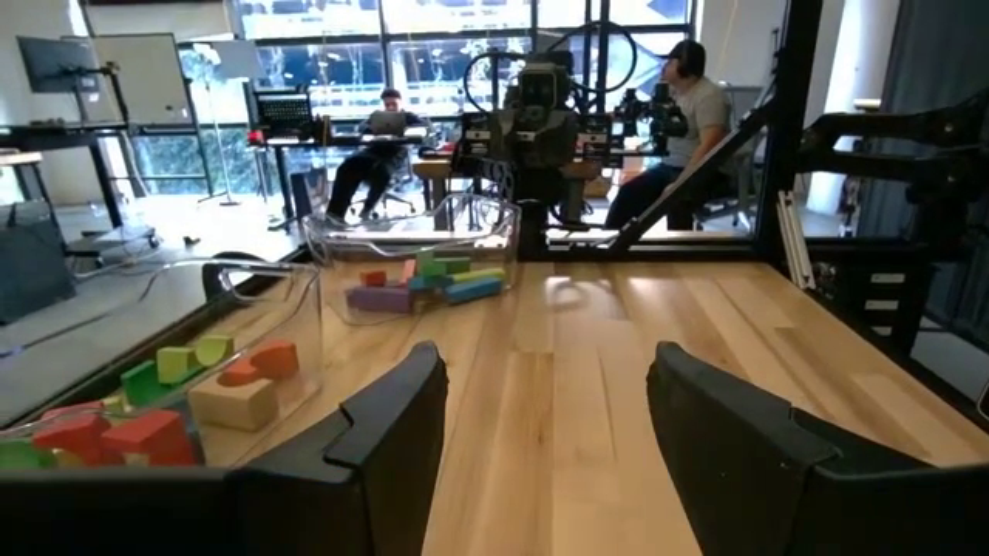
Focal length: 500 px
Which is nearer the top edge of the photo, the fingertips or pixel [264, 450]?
The fingertips are nearer the top of the photo than pixel [264, 450].

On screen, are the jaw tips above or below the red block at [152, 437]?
In the image, the jaw tips are above the red block at [152, 437].

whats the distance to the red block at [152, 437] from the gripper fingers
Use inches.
Something like 11.8 in.

